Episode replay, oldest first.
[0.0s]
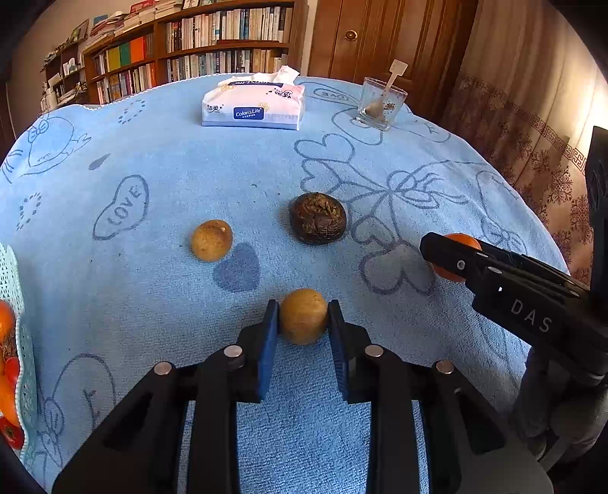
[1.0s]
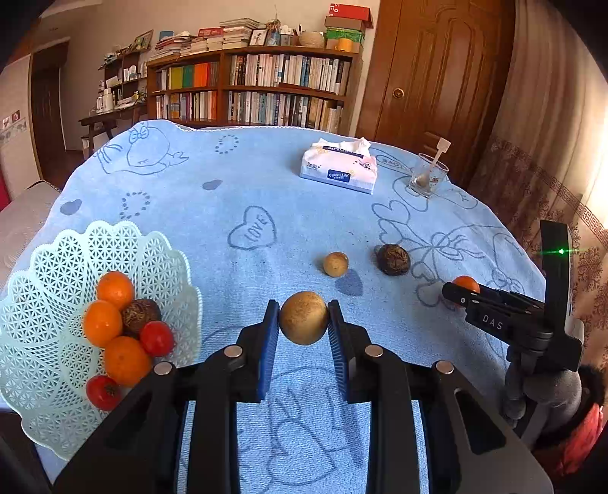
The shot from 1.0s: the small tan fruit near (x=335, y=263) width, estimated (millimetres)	27
